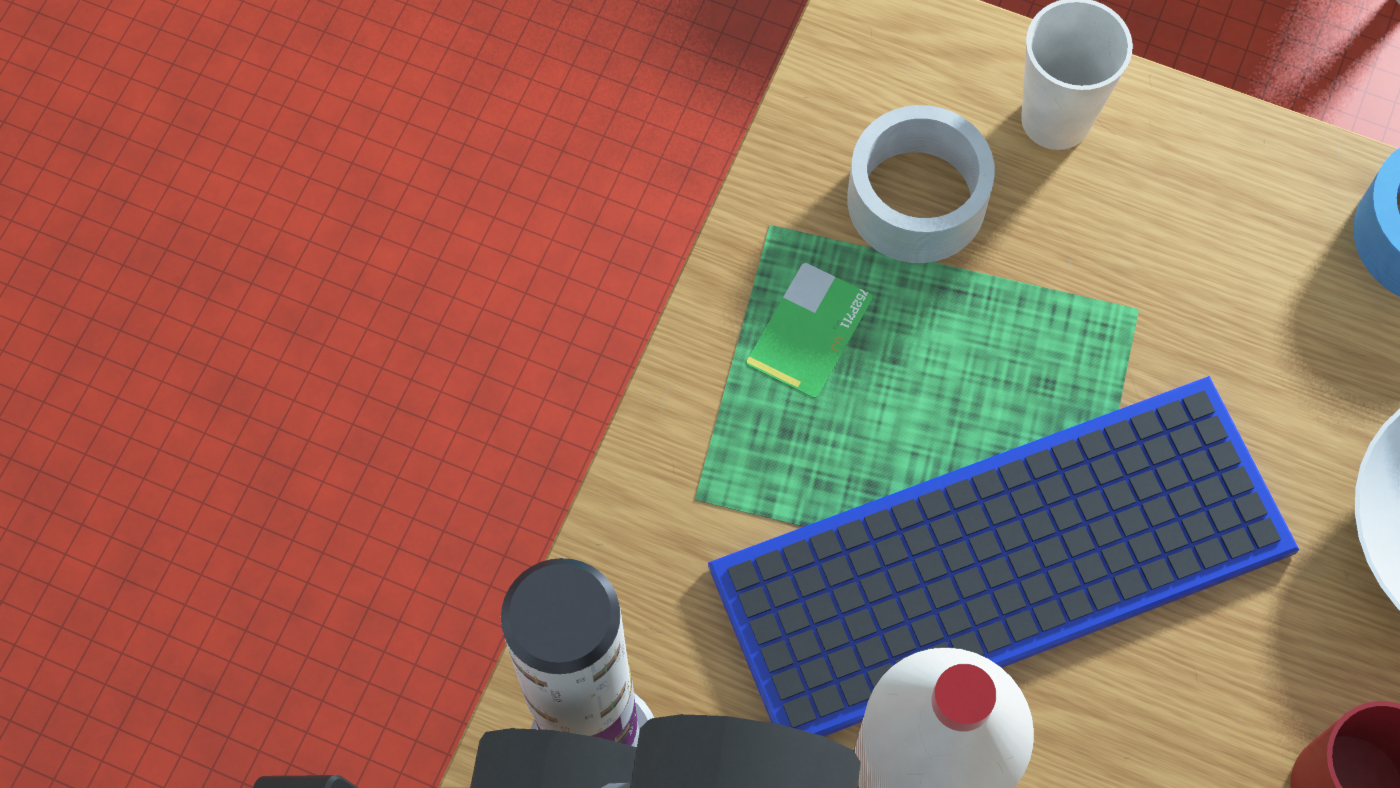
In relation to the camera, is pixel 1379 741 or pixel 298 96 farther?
pixel 298 96

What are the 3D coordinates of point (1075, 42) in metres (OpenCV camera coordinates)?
(0.257, -0.241, 1.451)

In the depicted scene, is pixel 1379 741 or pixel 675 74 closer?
pixel 1379 741

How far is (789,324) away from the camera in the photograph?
1.435 metres

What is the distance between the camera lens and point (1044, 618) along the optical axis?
4.400ft

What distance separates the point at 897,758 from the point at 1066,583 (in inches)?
12.38

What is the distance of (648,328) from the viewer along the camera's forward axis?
210.1cm

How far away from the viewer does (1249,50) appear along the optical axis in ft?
7.275

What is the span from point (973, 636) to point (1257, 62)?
3.569ft

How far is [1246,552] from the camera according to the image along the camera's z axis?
1357mm

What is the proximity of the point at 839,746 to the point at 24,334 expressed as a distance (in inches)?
56.38

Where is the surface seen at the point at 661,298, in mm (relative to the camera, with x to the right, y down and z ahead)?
(-38, -95, 2113)

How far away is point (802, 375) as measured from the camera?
1.421 metres

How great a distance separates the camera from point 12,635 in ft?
6.515

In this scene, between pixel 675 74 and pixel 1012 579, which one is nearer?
pixel 1012 579

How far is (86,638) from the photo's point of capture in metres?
1.984

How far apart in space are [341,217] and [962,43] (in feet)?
2.758
